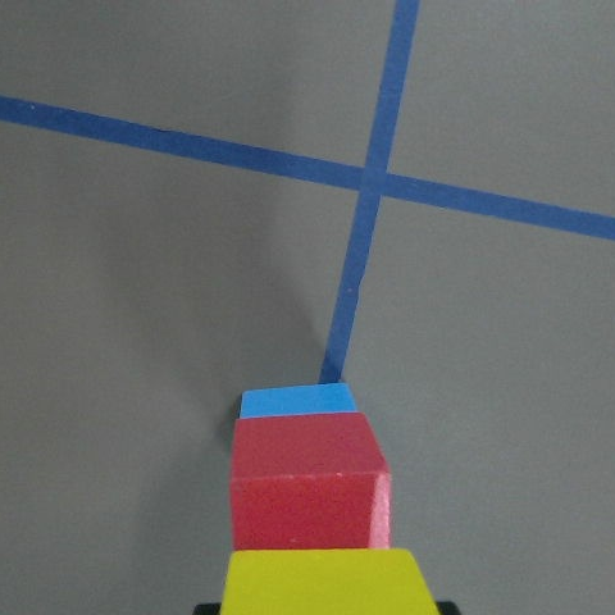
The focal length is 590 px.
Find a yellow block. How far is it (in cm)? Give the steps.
Position in the image: (327, 583)
Opposite edges: (226, 581), (424, 581)
Size in the image = 424 - 226 = 198 px
Real size ≈ 4.8 cm
Distance from the camera = focal length * real size / size in the image = 590 * 4.8 / 198 = 14.3 cm
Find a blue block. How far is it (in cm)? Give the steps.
Position in the image: (297, 401)
Opposite edges: (242, 403), (353, 397)
Size in the image = sqrt((353 - 242)^2 + (403 - 397)^2) = 111 px
Real size ≈ 4.8 cm
Distance from the camera = focal length * real size / size in the image = 590 * 4.8 / 111 = 25.5 cm
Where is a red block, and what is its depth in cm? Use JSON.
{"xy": [305, 492], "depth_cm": 18.8}
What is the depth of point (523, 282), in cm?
27.2
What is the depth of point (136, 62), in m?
0.25
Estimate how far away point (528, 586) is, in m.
0.30
